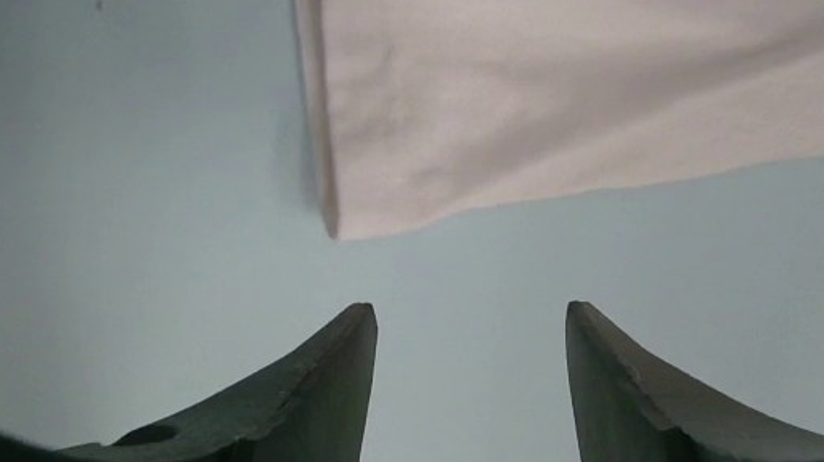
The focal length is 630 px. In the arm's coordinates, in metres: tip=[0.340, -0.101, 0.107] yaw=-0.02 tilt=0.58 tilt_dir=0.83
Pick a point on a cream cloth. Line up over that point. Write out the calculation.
Cream cloth: at (538, 24)
Going straight down, the gripper lands at: (363, 183)
Offset right in the image ~ 0.068 m
Offset up in the image ~ 0.052 m
Image right, in the arm's axes = (cos(yaw), sin(yaw)) = (cos(-0.02), sin(-0.02)) = (1.000, -0.020)
Image up, in the arm's axes = (-sin(yaw), cos(yaw)) = (0.020, 1.000)
Move = offset right * image right + offset up * image up = 0.068 * (1.000, -0.020) + 0.052 * (0.020, 1.000) = (0.069, 0.051) m
New position = tip + move = (0.340, -0.101) + (0.069, 0.051) = (0.409, -0.050) m
Distance to move = sqrt(0.069**2 + 0.051**2) = 0.086 m
Lined up already (within 0.02 m)? 0.086 >= 0.02, so no
